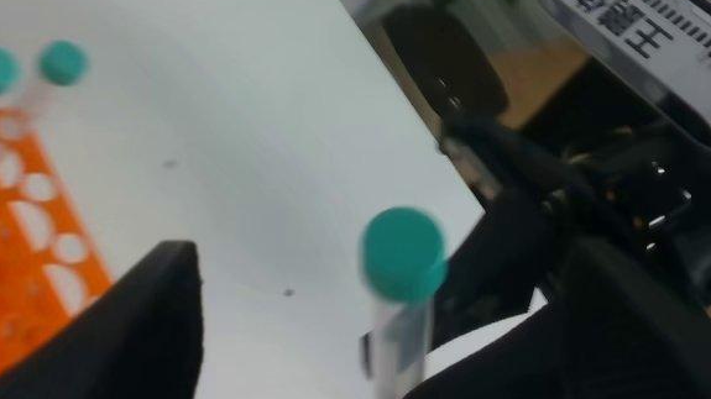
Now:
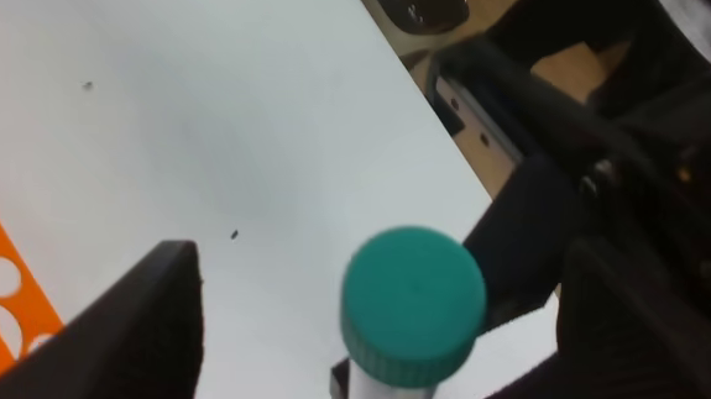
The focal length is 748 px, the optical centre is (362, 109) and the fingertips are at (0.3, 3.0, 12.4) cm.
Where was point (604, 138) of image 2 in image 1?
[560, 174]
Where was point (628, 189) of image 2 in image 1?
[579, 211]
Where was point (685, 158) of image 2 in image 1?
[610, 183]
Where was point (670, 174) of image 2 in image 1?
[602, 196]
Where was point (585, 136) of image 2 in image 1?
[545, 170]
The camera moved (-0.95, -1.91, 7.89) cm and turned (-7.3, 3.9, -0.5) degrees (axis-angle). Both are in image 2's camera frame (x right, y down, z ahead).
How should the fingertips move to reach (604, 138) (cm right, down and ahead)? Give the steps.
Match in image 1: (560, 174)
Lens distortion: small
With the camera's turn undone = (560, 174) rotated by (7.3, -3.9, 0.5) degrees = (506, 80)
Disparity in x = 506 − 604 = -98 px
Pixels from centre = 506 − 362 = 144 px
Depth = (focal length × move right − pixels from centre × move ahead) / disparity = (748 × (-0.95) − 144 × 7.89) / (-98) = (-710.6 − 1136.16) / (-98) = -1846.76 / (-98) = 18.8 cm
Right of the camera = (x − centre x) × depth / focal length = (604 − 362) × 18.8 / 748 = 6.1 cm
Down from the camera = (y − centre y) × depth / focal length = (138 − 109) × 18.8 / 748 = 0.7 cm
From the fingertips = (right, down, depth) − fingertips = (6.1, 0.7, 18.8) − (0.3, 3.0, 12.4) = (5.8, -2.3, 6.4) cm
If I closed now, would that point be between the fingertips? no
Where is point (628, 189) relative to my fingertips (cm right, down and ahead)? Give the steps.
Match in image 1: (579, 211)
Lens distortion: small
With the camera's turn undone = (579, 211) rotated by (7.3, -3.9, 0.5) degrees = (523, 116)
Disparity in x = 523 − 628 = -105 px
Pixels from centre = 523 − 362 = 161 px
Depth = (focal length × move right − pixels from centre × move ahead) / disparity = (748 × (-0.95) − 161 × 7.89) / (-105) = (-710.6 − 1270.29) / (-105) = -1980.89 / (-105) = 18.9 cm
Right of the camera = (x − centre x) × depth / focal length = (628 − 362) × 18.9 / 748 = 6.7 cm
Down from the camera = (y − centre y) × depth / focal length = (189 − 109) × 18.9 / 748 = 2.0 cm
From the fingertips = (right, down, depth) − fingertips = (6.7, 2.0, 18.9) − (0.3, 3.0, 12.4) = (6.4, -1.0, 6.5) cm
If I closed now, would that point be between the fingertips? no
